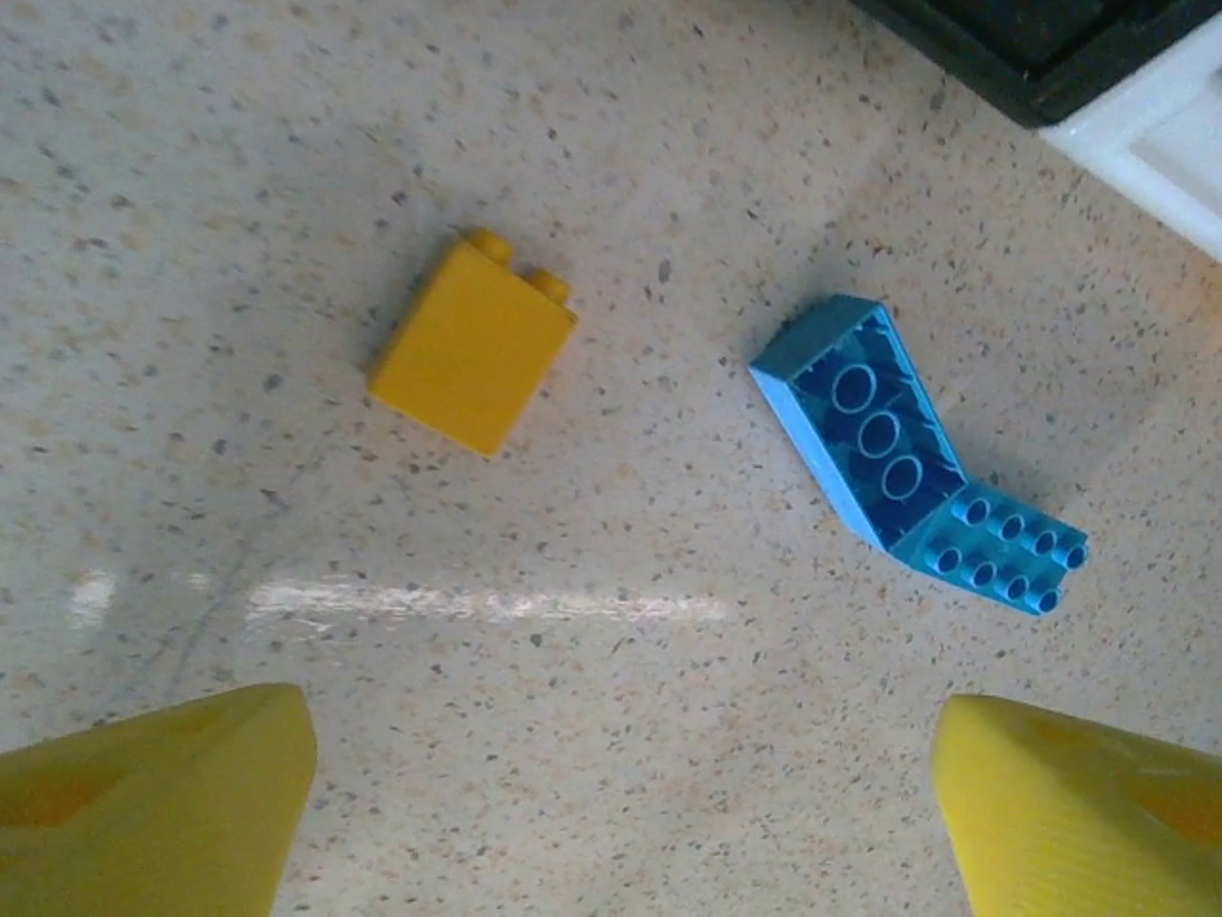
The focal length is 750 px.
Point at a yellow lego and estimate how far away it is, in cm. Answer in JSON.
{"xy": [472, 344], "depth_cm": 16.0}
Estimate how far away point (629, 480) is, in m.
0.200
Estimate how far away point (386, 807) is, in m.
0.211
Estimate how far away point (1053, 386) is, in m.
0.236
